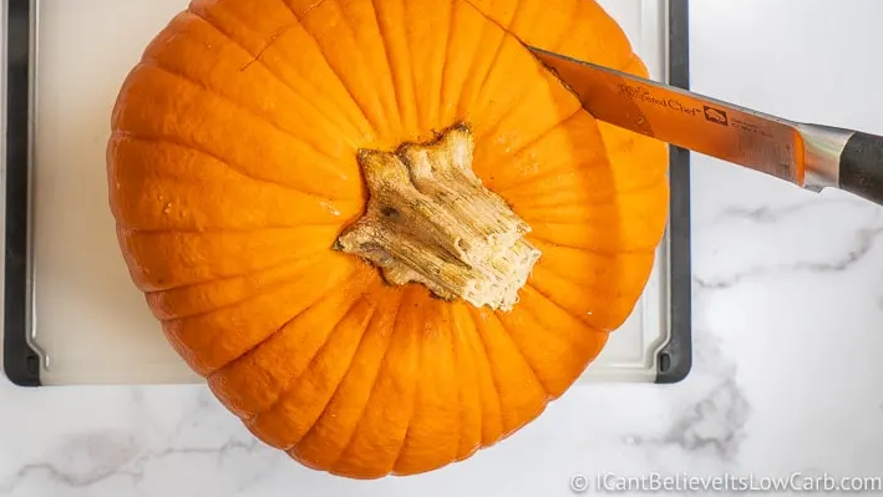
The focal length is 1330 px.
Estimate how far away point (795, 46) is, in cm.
82.4
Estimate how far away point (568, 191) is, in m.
0.613
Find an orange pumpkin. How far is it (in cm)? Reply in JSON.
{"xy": [381, 196], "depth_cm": 58.7}
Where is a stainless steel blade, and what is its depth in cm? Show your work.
Location: (704, 123)
Edges: (524, 44), (836, 166)
Span in pixels = √((836 - 524)² + (166 - 44)²) = 335 px
Actual span ≈ 15.3 cm
Distance = focal length × actual span / span in pixels = 1330 × 15.3 / 335 = 60.7 cm
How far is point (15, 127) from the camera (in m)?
0.782
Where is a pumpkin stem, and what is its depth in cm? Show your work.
Location: (441, 224)
Edges: (359, 160), (521, 287)
Span in pixels = √((521 - 359)² + (287 - 160)²) = 206 px
Actual span ≈ 8.9 cm
Distance = focal length × actual span / span in pixels = 1330 × 8.9 / 206 = 57.5 cm
